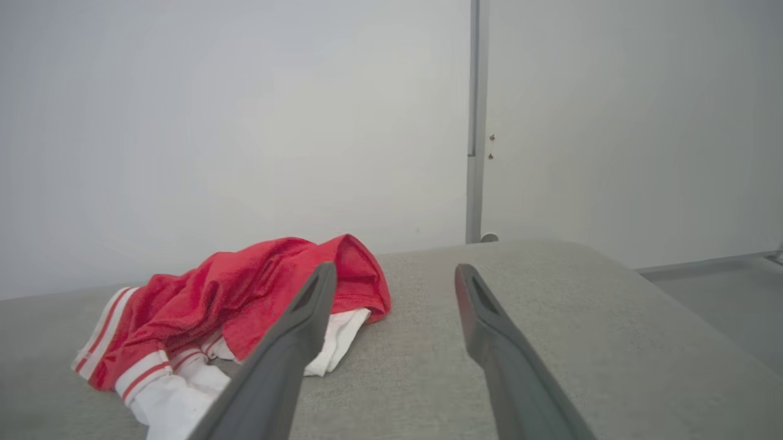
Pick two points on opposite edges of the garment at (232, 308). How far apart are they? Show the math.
Actual span: about 27.8 cm
Edges: (72, 364), (375, 259)
Span in the image = sqrt((375 - 72)^2 + (364 - 259)^2) = 321 px
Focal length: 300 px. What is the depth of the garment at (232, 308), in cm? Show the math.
Distance = focal length * actual span / span in the image = 300 * 27.8 / 321 = 26.0 cm
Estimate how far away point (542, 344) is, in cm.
26.4
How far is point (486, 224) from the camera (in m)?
0.70
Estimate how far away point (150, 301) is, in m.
0.26
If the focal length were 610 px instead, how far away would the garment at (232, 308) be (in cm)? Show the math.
Distance = focal length * actual span / span in the image = 610 * 27.8 / 321 = 52.8 cm
